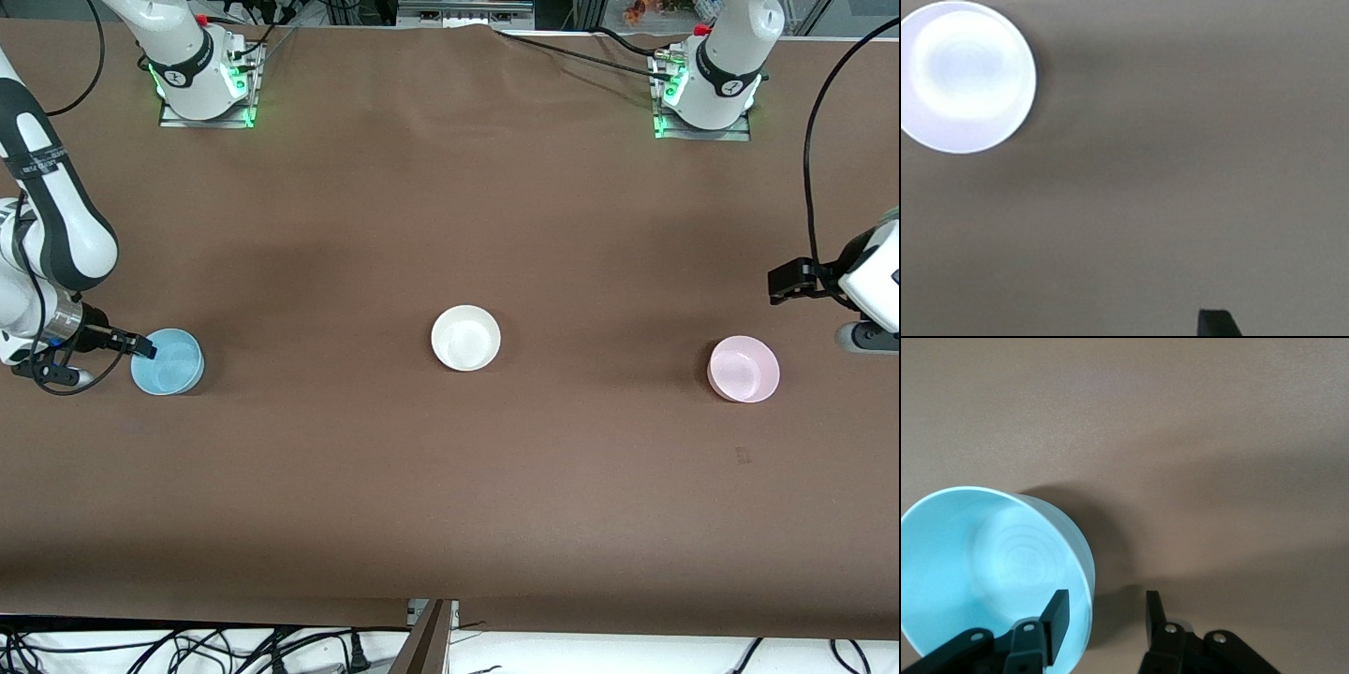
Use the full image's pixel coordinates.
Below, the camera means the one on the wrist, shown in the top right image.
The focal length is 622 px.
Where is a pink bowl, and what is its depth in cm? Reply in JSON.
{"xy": [957, 79], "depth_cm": 51.0}
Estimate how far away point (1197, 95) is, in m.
0.516
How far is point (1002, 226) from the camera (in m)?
0.547
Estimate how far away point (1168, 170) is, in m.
0.532
